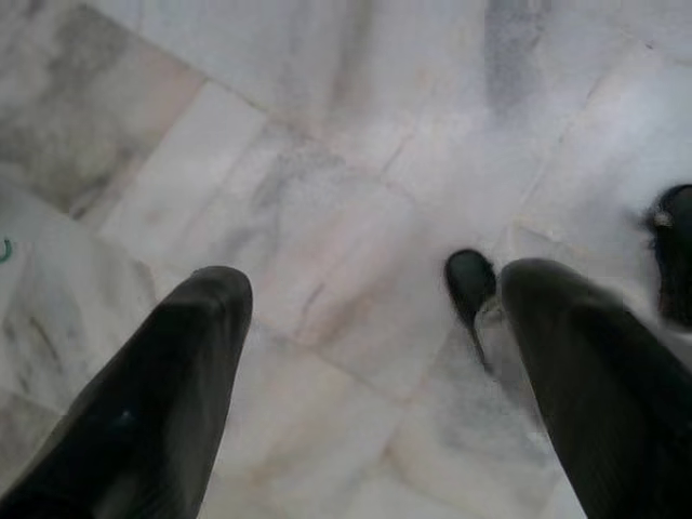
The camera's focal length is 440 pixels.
<question>Is pixel [15, 298] nearer the camera than the marble floor near [325, 161], or is it the reverse? Answer in a sentence.</question>
<answer>That would be the marble floor near [325, 161].</answer>
<question>How much distance separates the camera from pixel [381, 78]? Use cm. Round it. Answer in a sentence.</question>
<answer>The depth is 62 cm.</answer>
<question>If I drew a straight line from the marble floor near [325, 161] to pixel [381, 78], how long would it be? Use cm. Round it. Tell me briefly.</question>
<answer>Best guess: 14 cm.</answer>
<question>how far apart pixel [438, 105] and pixel [585, 94]
Use cm. Round it. Tell me briefly.</question>
<answer>Somewhere around 19 cm.</answer>
<question>What is the depth value of pixel [335, 195]? Use cm. Round it. Tell me briefly.</question>
<answer>Depth: 64 cm.</answer>
<question>Give me the depth of pixel [470, 255]. Use cm. Round it. Tell me briefly.</question>
<answer>Roughly 61 cm from the viewpoint.</answer>
<question>How far is pixel [585, 94] from where the picture was taken? Use cm. Round it. Tell me briefly.</question>
<answer>58 cm or so.</answer>
